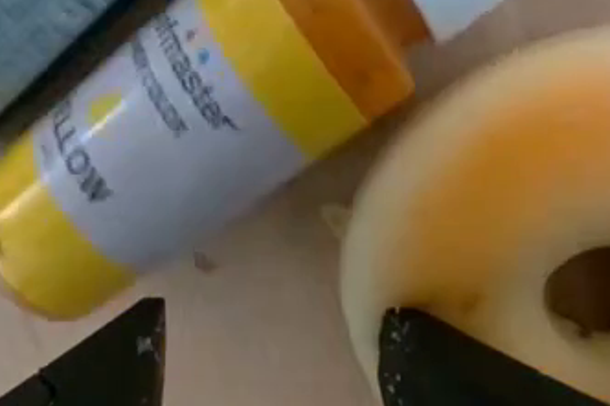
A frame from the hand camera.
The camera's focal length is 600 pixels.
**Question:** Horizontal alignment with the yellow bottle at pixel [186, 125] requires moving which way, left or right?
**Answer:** left

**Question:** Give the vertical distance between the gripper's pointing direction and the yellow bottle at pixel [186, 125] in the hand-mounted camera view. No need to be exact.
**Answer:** 0.04 m up

